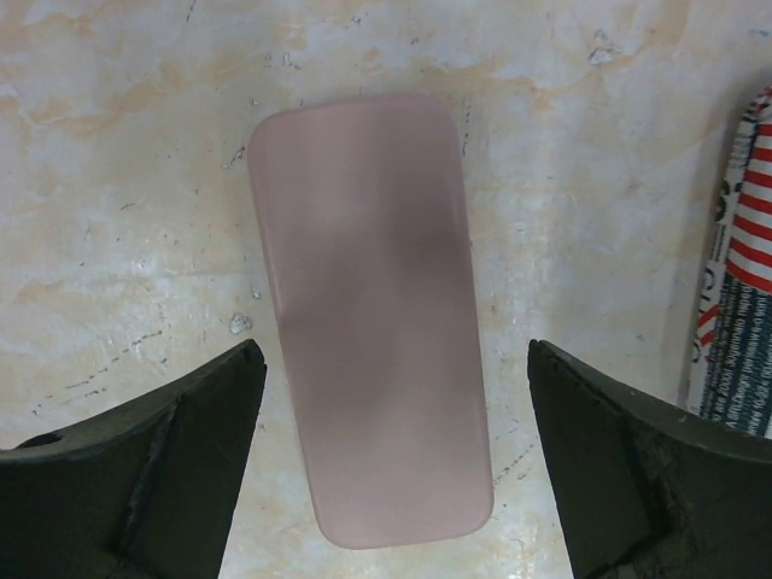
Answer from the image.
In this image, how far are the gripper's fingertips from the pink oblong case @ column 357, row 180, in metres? ~0.056 metres
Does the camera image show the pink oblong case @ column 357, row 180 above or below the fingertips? above
